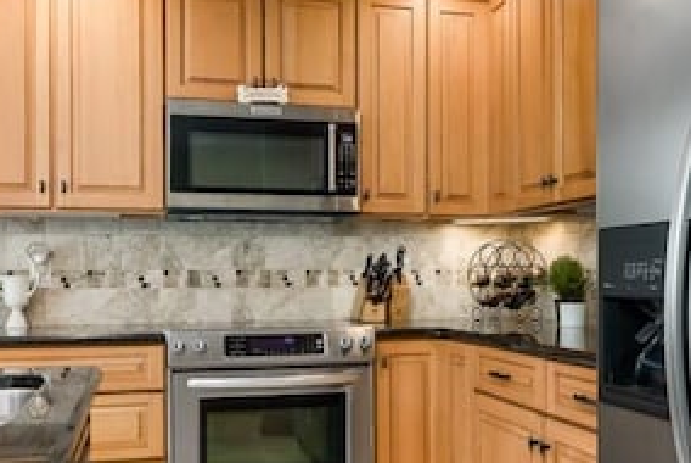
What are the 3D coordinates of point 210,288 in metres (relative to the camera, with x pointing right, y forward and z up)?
(-0.59, 3.81, -0.26)

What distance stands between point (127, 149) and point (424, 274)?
1.46m

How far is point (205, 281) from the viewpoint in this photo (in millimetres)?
3810

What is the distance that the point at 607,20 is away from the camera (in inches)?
73.2

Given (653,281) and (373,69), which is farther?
(373,69)

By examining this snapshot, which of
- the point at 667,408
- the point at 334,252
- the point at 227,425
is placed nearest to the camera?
the point at 667,408

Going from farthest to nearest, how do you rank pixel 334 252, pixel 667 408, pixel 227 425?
1. pixel 334 252
2. pixel 227 425
3. pixel 667 408

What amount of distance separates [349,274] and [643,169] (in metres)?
2.36

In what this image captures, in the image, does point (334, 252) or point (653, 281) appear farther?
point (334, 252)

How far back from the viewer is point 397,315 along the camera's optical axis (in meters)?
3.81

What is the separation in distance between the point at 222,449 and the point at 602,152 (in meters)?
1.96

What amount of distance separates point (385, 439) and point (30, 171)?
173cm

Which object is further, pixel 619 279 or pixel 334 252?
pixel 334 252

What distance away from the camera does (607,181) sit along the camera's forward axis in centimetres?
182

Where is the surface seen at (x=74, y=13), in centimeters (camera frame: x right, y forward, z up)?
(-105, 343, 84)

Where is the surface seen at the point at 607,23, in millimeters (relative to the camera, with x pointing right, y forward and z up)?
(579, 1859, 458)

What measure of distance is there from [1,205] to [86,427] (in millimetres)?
1911

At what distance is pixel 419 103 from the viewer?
3.72m

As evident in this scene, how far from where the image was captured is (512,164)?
11.0ft

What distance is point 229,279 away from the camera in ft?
12.6

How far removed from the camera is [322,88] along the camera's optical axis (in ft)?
11.9

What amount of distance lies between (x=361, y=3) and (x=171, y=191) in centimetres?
114

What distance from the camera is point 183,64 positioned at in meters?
3.51
